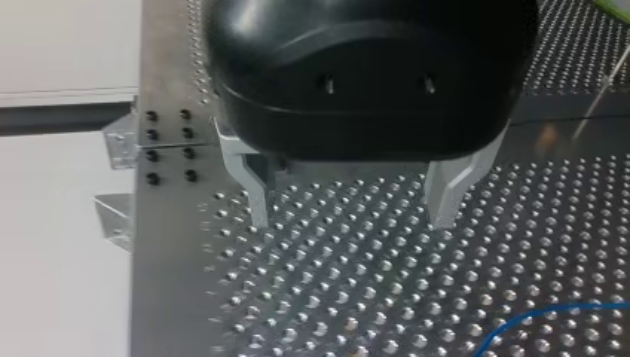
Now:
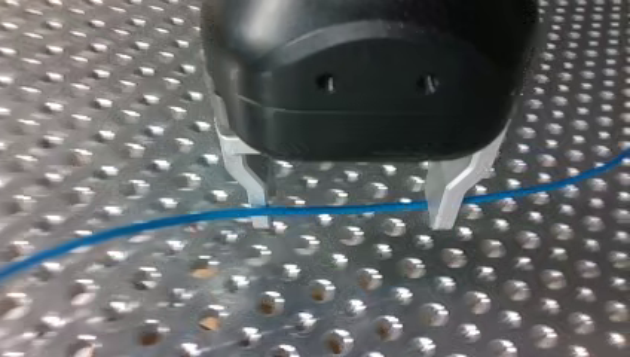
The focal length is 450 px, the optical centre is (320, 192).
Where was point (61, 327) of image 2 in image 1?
out of view
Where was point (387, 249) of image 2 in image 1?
[615, 342]
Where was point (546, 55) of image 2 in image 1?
out of view
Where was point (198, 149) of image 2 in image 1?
[483, 277]
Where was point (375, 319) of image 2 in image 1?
out of view
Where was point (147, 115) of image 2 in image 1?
[446, 255]
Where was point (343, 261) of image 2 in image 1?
[592, 349]
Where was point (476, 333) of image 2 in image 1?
out of view
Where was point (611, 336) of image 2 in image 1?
out of view
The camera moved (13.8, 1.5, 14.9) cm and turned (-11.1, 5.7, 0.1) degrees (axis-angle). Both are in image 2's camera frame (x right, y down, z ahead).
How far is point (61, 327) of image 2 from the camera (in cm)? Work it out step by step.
Same point in image 1: out of view, so can't triangulate
Estimated depth ~ 14.5 cm
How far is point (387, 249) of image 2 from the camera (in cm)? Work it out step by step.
Same point in image 1: (615, 342)
Lens distortion: small
Without the rotation = (615, 342) rotated by (11.1, -5.7, -0.1) degrees = (544, 244)
Disparity in x = 544 - 387 = 157 px
Pixels from centre = 544 - 320 = 224 px
Depth = (focal length * move right - pixels from centre * move ahead) / disparity = (450 * 13.8 - 224 * 14.9) / 157 = (6210 - 3337.6) / 157 = 2872.4 / 157 = 18.3 cm
